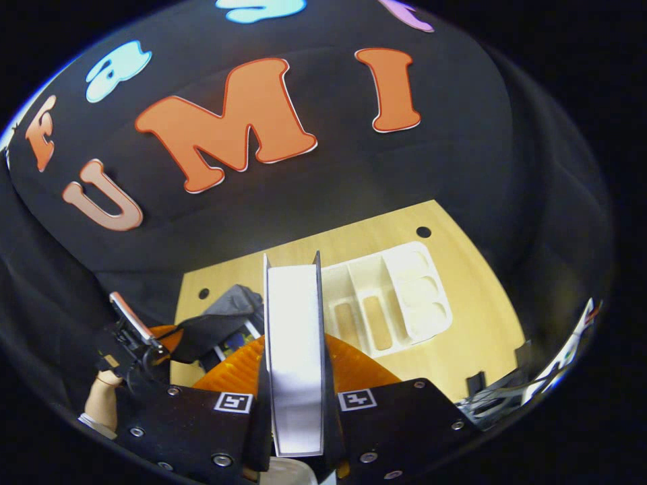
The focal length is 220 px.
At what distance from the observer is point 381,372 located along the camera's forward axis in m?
0.088

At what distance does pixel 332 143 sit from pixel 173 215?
476mm

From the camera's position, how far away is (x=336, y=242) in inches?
29.45

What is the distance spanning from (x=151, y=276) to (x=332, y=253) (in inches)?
26.77

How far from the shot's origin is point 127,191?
14.23 inches

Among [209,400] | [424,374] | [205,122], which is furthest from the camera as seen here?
[424,374]

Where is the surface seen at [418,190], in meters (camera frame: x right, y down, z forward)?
(0.347, -0.206, 0.698)

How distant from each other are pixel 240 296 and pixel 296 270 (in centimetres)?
55.7

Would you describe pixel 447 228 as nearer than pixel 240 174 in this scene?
No

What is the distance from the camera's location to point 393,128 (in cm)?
45.7

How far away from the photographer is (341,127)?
16.87 inches

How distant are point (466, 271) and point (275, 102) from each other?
27.87 inches

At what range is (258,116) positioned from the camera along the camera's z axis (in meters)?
0.350

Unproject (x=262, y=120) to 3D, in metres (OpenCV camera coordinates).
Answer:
(-0.112, -0.287, 0.361)

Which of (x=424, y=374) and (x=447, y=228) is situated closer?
(x=424, y=374)

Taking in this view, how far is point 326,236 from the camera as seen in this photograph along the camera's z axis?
0.781m

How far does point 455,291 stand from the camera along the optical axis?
0.527 m
